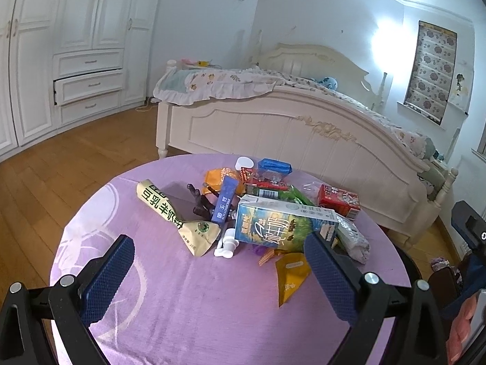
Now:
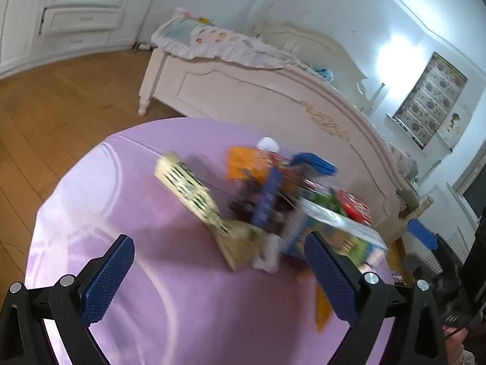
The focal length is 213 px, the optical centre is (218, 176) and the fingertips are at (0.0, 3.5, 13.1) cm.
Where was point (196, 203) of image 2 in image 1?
[162, 210]
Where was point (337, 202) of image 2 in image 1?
[295, 194]
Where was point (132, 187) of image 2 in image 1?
[125, 207]
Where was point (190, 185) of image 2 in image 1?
[156, 198]
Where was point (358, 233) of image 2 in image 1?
[297, 212]
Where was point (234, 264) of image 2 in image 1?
[194, 251]
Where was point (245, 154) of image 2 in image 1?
[216, 174]
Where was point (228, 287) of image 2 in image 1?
[195, 271]
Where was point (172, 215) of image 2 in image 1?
[153, 222]
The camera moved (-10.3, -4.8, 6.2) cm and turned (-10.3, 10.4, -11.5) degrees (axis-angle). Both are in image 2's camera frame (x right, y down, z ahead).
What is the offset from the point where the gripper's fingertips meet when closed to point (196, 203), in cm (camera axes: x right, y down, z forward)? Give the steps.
In image 1: (162, 210)
Lens distortion: small
Corrected for the turn = (162, 210) rotated by (10.3, -10.4, 11.5) degrees = (117, 156)
Disparity in x = 117 - 196 = -79 px
Pixels from centre = 117 - 218 = -101 px
Depth = (focal length × move right - pixels from centre × move ahead) / disparity = (213 × (-10.3) - (-101) × 6.2) / (-79) = (-2193.9 - (-626.2)) / (-79) = -1567.7 / (-79) = 19.8 cm
Right of the camera = (x - centre x) × depth / focal length = (196 - 218) × 19.8 / 213 = -2.0 cm
Down from the camera = (y - centre y) × depth / focal length = (203 - 176) × 19.8 / 213 = 2.5 cm
Offset = (right, down, depth) - fingertips = (-2.0, 2.5, 19.8) - (0.0, 3.5, 13.1) = (-2.0, -1.0, 6.7) cm
Between the fingers? no
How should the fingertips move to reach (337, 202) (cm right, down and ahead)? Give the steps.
In image 1: (295, 194)
Lens distortion: too large to triangulate
Depth ≈ 25.7 cm
Right of the camera ≈ 16.2 cm
Down from the camera ≈ 3.6 cm
Offset = (right, down, depth) - fingertips = (16.2, 3.6, 25.7) - (0.0, 3.5, 13.1) = (16.2, 0.1, 12.6) cm
Between the fingers? no
